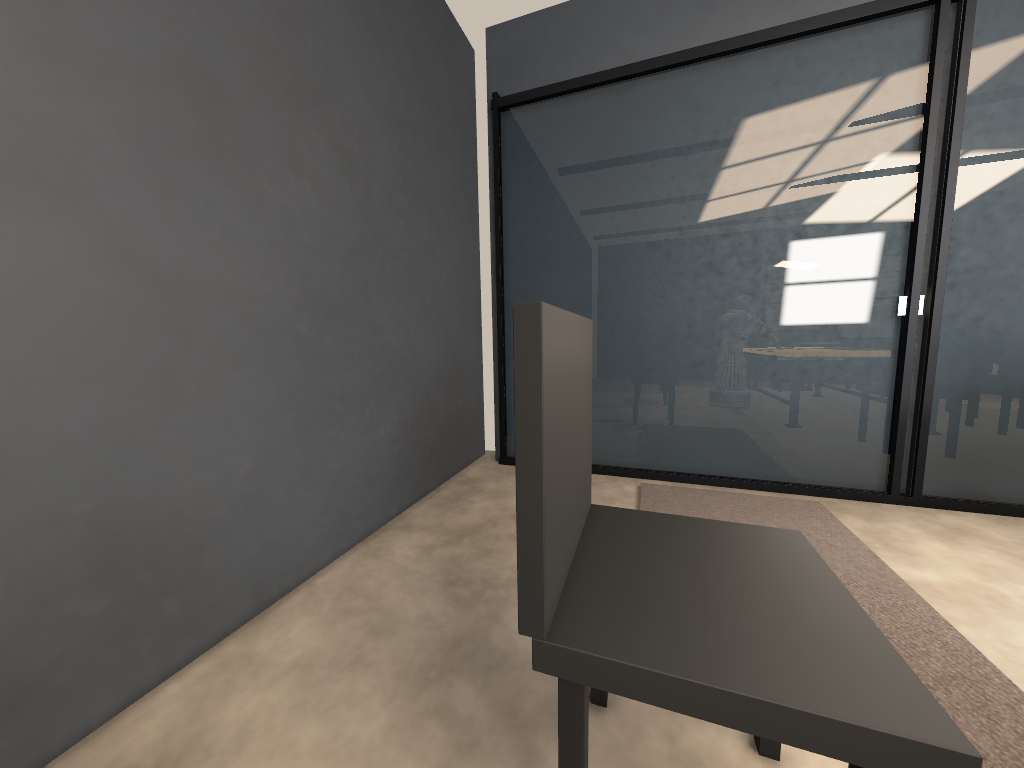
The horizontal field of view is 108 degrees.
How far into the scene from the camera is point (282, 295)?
4.293ft

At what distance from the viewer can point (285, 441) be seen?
4.369 ft

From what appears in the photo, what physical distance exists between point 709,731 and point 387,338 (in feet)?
5.862

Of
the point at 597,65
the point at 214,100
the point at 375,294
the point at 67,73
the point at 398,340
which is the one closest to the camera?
the point at 67,73

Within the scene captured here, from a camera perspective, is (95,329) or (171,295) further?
(171,295)

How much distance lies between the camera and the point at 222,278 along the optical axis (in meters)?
1.123

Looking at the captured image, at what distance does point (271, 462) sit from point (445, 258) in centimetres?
157.0

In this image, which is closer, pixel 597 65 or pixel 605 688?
pixel 605 688

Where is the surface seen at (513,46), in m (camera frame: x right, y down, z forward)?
(0.010, -2.223, 2.441)

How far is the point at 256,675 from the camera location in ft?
3.350

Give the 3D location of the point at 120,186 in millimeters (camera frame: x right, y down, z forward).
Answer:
(-953, -481, 902)

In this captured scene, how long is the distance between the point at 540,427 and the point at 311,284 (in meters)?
1.315

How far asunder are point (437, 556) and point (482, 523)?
0.329m

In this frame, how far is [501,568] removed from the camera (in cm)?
148.4

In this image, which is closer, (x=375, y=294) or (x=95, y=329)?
(x=95, y=329)

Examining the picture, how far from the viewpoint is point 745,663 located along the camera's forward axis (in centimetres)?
47.0

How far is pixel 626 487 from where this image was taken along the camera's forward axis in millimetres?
2278

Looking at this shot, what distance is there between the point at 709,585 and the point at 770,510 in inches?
64.07

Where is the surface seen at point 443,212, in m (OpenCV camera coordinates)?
(-0.429, -1.074, 2.322)

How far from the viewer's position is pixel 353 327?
5.345 ft

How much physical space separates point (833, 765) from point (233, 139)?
2220mm

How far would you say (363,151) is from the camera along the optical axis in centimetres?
166.3

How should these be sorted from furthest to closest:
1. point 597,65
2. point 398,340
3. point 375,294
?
point 597,65 > point 398,340 > point 375,294
